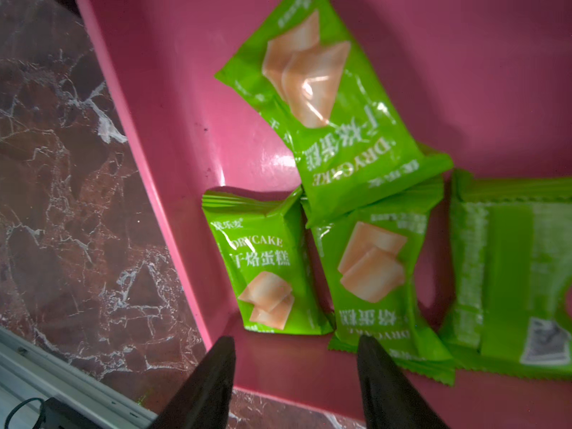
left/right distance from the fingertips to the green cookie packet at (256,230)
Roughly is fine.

left by 18 mm

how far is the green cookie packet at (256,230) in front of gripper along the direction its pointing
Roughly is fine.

31 mm

